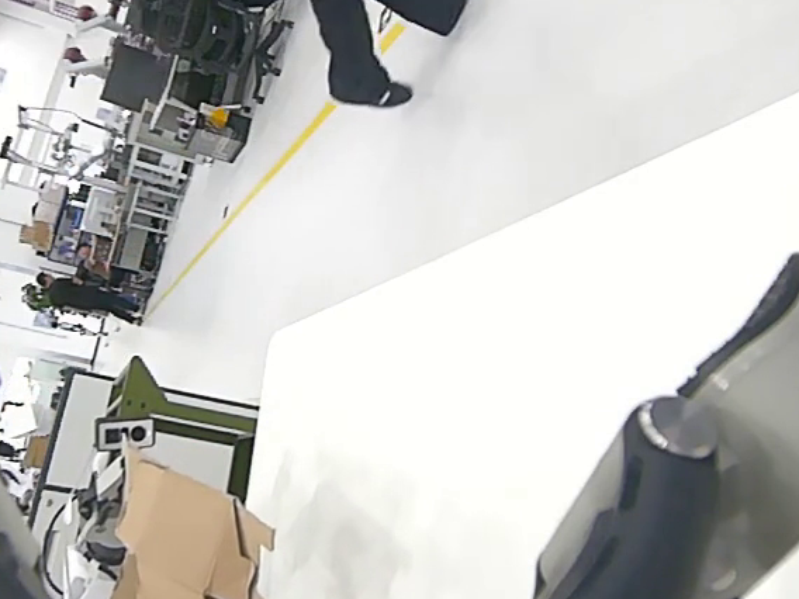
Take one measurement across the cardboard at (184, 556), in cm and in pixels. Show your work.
Actual span: about 11.5 cm
Endpoints: (127, 548), (259, 567)
Span in the image = sqrt((259 - 127)^2 + (567 - 548)^2) = 133 px
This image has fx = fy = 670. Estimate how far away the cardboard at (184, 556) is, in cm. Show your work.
Depth = focal length * actual span / span in the image = 670 * 11.5 / 133 = 57.9 cm
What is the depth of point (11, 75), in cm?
574.3
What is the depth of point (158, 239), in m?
5.002
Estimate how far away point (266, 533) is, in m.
0.558
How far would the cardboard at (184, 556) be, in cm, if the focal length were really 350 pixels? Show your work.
Depth = focal length * actual span / span in the image = 350 * 11.5 / 133 = 30.3 cm
